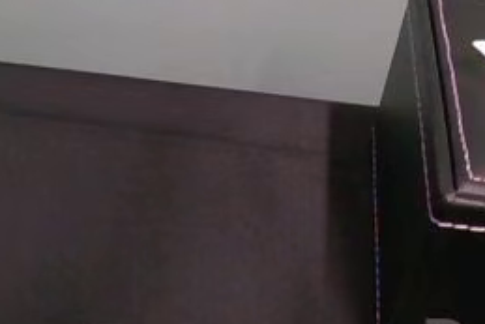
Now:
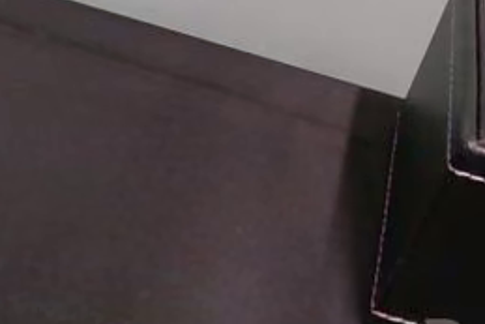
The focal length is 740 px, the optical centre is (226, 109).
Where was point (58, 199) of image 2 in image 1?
[51, 289]
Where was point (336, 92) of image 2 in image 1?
[308, 114]
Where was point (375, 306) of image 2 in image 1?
out of view
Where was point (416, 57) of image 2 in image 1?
[380, 35]
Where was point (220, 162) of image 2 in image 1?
[204, 215]
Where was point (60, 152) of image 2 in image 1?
[45, 237]
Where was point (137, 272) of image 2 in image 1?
out of view
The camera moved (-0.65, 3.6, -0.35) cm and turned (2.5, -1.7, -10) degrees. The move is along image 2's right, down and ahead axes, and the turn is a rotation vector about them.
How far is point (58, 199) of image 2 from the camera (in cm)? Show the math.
Same point in image 1: (51, 289)
Lens distortion: small
With the camera's turn undone = (51, 289) rotated by (-2.5, 1.7, 10) degrees = (41, 290)
Parallax in y = 290 - 199 = 91 px
Pixels from centre = 290 - 109 = 181 px
Depth = (focal length * move down - pixels from centre * move ahead) / parallax = (740 * 3.6 - 181 * (-0.35)) / 91 = (2664 - (-63.35)) / 91 = 2727.35 / 91 = 30.0 cm
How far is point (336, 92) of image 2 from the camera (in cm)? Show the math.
Same point in image 1: (308, 114)
Lens distortion: small
With the camera's turn undone = (308, 114) rotated by (-2.5, 1.7, 10) degrees = (325, 162)
Parallax in y = 162 - 92 = 70 px
Pixels from centre = 162 - 109 = 53 px
Depth = (focal length * move down - pixels from centre * move ahead) / parallax = (740 * 3.6 - 53 * (-0.35)) / 70 = (2664 - (-18.55)) / 70 = 2682.55 / 70 = 38.3 cm
